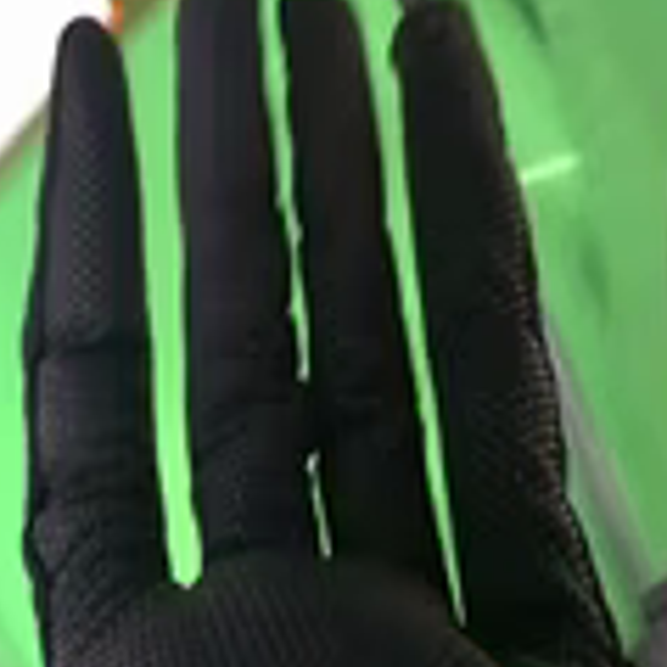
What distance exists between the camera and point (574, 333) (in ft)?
4.584

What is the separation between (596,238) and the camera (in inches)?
55.25

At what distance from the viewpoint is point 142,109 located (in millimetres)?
1161

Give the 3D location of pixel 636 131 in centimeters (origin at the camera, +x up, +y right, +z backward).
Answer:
(25.7, 68.4, -139.6)

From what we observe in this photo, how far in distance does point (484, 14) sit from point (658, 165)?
0.475m

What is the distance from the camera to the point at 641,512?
146.9cm

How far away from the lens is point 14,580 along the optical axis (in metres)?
1.193

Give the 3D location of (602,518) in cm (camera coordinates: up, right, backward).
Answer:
(-22.8, 59.6, -141.8)

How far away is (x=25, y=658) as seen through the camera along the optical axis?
1201 mm

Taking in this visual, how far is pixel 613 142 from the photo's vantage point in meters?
1.383

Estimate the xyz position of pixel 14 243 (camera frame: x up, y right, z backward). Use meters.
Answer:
(0.093, -0.577, -1.144)

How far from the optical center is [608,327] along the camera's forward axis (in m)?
1.424

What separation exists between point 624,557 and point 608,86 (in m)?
0.591

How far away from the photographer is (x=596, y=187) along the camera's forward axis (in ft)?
4.604
